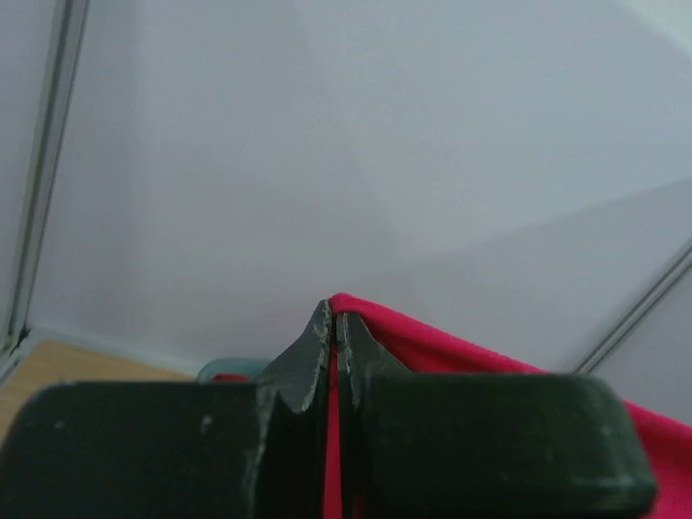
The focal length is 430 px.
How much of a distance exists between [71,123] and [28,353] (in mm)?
415

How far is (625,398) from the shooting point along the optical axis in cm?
93.6

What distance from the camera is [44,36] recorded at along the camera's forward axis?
543 millimetres

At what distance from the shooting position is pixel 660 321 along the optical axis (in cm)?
92.4

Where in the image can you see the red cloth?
(454, 351)

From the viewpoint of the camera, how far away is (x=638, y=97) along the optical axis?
714 millimetres

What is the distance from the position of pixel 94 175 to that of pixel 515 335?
89.9 centimetres

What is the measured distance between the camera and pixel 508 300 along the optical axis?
0.914 metres

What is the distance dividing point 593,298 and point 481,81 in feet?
1.849

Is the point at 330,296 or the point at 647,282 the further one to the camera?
the point at 647,282

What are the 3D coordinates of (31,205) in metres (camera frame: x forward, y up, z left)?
(0.667, 0.089, 0.501)

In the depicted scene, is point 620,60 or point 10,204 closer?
point 10,204

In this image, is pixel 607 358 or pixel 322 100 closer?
pixel 322 100

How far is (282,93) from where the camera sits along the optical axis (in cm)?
65.8

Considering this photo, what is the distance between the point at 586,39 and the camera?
660 millimetres

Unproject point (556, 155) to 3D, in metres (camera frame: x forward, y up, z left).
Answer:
(0.757, 0.192, -0.376)

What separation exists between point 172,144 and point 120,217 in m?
0.163

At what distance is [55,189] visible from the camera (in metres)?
0.685
